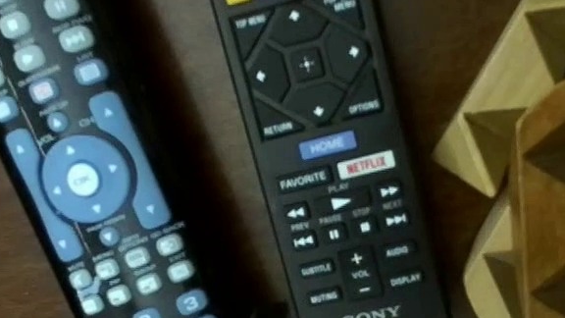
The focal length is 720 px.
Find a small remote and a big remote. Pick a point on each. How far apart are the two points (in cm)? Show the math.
Small remote: pixel (325, 138), depth ≈ 20.4 cm
Big remote: pixel (82, 180), depth ≈ 20.3 cm
Difference in the image plane ≈ 6.9 cm
Depth difference = 20.4 - 20.3 = 0.1 cm
Distance = sqrt(difference in the image plane^2 + depth difference^2) = sqrt(6.9^2 + 0.1^2) = 6.9 cm
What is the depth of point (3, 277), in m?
0.24
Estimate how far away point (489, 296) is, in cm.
20.3
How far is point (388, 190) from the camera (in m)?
0.21
